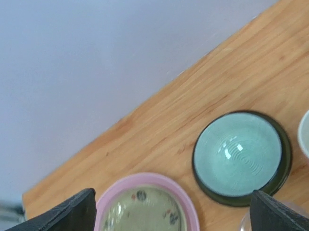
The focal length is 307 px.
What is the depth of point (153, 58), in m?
0.495
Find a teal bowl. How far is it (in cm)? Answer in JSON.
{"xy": [240, 153], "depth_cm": 43.4}
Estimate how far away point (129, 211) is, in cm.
49.6
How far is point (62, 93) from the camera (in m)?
0.471
